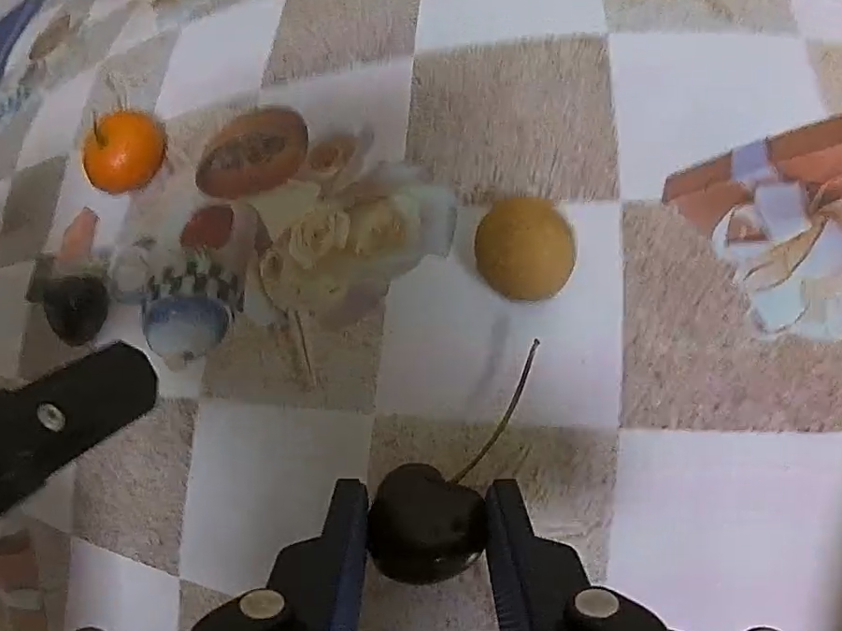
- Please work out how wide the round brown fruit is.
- 0.025 meters
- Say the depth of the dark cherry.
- 0.117 meters
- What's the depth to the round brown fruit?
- 0.132 meters
